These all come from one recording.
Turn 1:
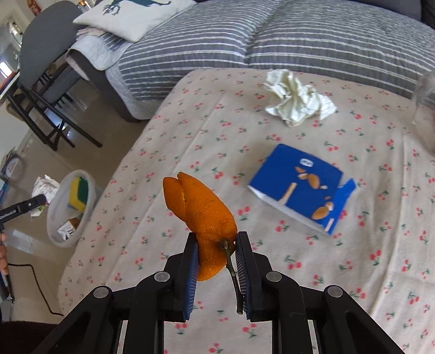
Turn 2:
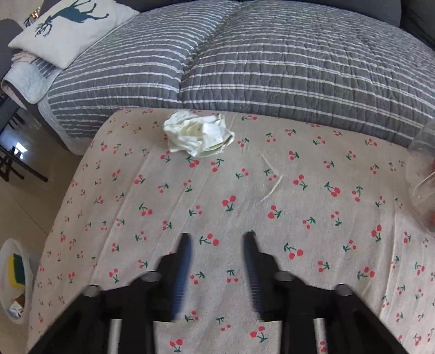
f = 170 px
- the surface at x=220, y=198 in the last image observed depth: 19.6 centimeters.
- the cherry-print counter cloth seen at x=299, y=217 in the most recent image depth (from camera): 17.3 centimeters.
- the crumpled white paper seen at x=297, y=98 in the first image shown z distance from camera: 21.5 centimeters.
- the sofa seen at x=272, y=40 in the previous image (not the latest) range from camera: 31.2 centimeters.
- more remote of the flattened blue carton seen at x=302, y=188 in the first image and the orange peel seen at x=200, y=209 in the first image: The flattened blue carton.
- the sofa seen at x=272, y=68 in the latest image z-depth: 22.5 centimeters.
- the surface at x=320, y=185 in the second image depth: 18.2 centimeters.
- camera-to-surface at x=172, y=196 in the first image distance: 11.8 centimeters.
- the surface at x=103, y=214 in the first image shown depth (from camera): 29.4 centimeters.
